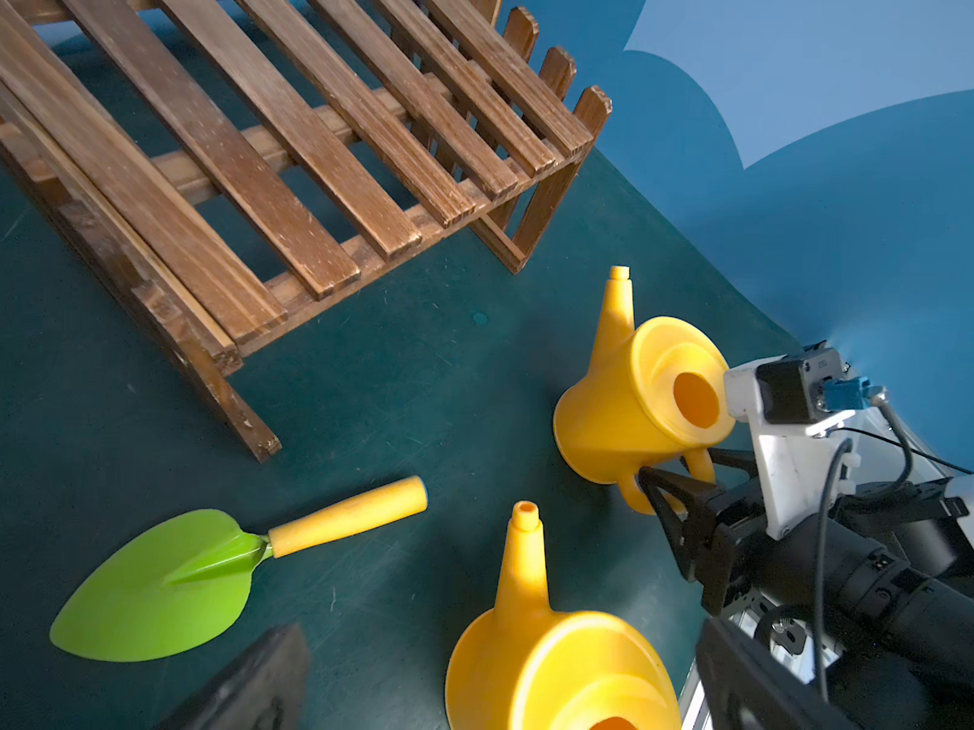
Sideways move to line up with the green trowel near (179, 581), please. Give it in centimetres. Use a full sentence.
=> Laterally, the green trowel near (179, 581) lies away from the gripper tips by 17.7 centimetres left.
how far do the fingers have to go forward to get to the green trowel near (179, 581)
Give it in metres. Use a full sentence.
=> Looking down the gripper's axis, the fingertips are behind the green trowel near (179, 581) by 0.091 metres.
